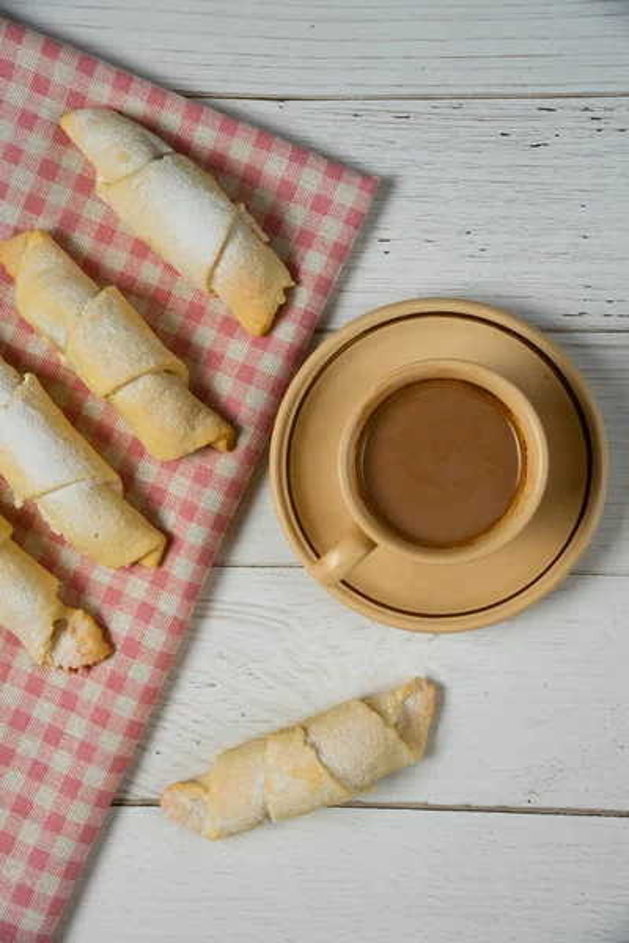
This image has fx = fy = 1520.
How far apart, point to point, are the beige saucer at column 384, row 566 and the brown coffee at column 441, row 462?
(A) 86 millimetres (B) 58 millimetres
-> (B)
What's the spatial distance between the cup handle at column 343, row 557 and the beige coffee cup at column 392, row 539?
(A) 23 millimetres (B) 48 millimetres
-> (A)
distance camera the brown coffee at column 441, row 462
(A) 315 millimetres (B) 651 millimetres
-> (B)
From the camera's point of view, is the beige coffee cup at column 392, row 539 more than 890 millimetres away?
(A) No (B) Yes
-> (A)
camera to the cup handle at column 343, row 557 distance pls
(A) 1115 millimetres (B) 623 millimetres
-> (B)
